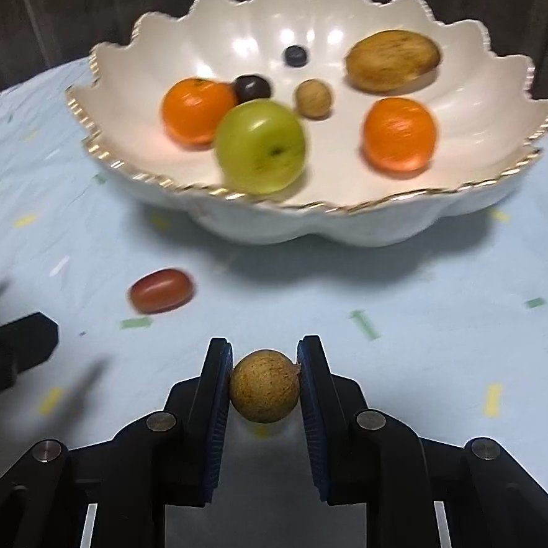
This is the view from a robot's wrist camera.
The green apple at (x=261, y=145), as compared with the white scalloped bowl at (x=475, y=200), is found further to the left in the image.
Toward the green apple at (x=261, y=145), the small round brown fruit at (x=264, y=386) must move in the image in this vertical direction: up.
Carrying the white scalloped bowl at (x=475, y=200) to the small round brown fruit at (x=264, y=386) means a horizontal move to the left in the frame.
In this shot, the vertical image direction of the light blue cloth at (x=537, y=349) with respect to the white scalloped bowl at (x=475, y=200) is down.
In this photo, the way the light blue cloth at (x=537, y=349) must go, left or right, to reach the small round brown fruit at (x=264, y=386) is left.
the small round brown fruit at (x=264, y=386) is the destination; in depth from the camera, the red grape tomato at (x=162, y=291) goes closer
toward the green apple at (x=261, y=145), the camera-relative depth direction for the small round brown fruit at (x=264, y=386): farther
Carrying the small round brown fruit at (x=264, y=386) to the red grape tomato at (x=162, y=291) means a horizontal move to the left in the frame.
